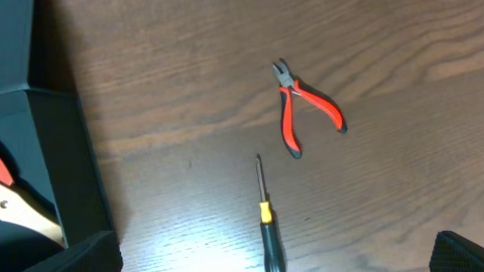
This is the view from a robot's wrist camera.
Horizontally speaking, is the red pliers right of the tool tip? Answer in JSON.
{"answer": true}

Looking at this frame, how far are the fingertips from the screwdriver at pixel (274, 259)? In cm, please. Answer in JSON.
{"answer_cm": 29.3}

Is the red pliers still farther away than 10 cm along the line the tool tip is pointing? Answer in JSON.
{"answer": true}

